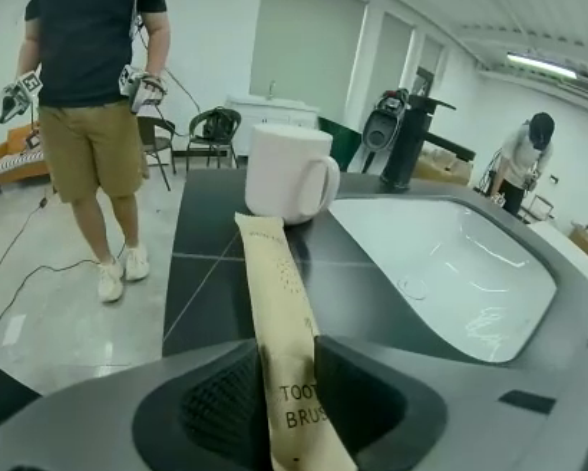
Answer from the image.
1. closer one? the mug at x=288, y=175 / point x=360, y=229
the mug at x=288, y=175
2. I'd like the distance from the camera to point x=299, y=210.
21.7 cm
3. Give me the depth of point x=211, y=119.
194.1 cm
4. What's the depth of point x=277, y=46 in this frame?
219.4 cm
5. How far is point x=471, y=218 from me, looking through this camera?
44.3 cm
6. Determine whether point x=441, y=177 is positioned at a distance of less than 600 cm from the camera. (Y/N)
Y
